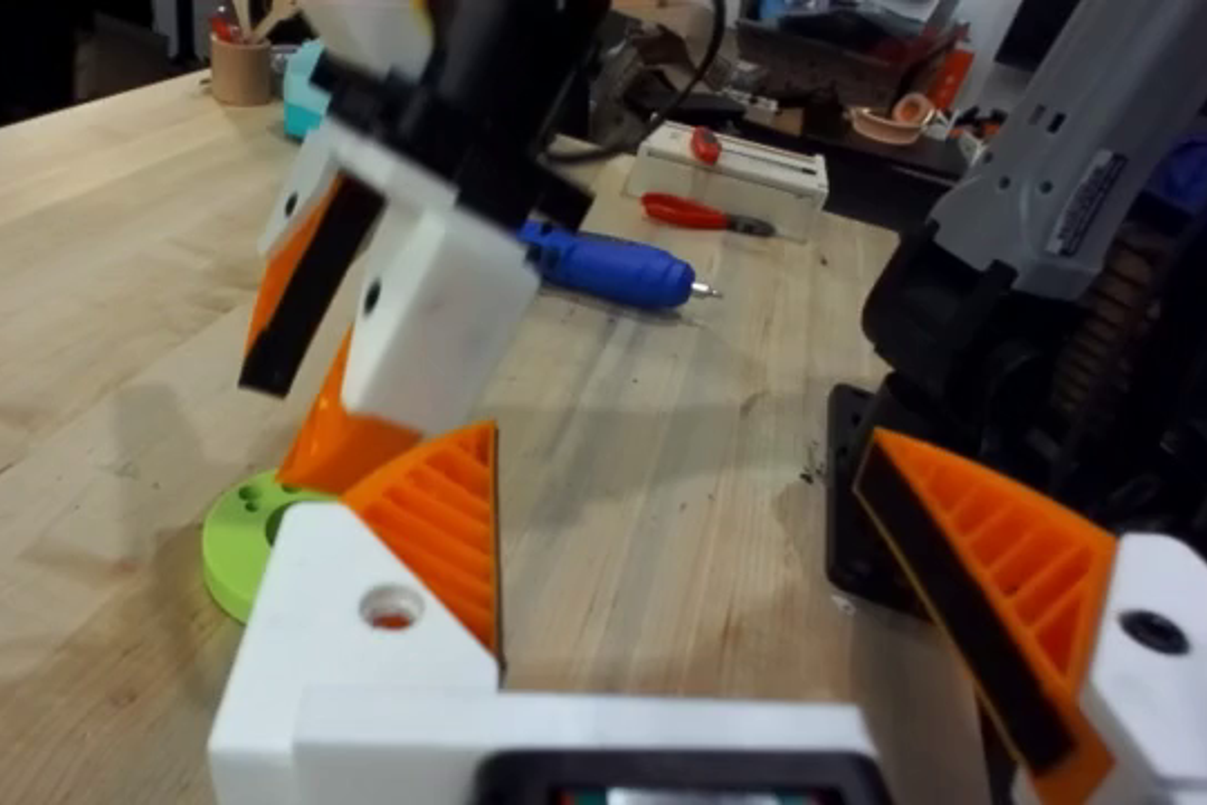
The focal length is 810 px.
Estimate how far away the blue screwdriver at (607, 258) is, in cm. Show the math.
True span ≈ 4.2 cm
Edge pixels: (598, 295), (612, 239)
Apparent span = √((612 - 598)² + (295 - 239)²) = 58 px
Distance = focal length × true span / apparent span = 810 × 4.2 / 58 = 58.7 cm
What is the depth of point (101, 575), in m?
0.34
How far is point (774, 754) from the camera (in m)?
0.08
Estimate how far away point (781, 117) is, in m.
1.10
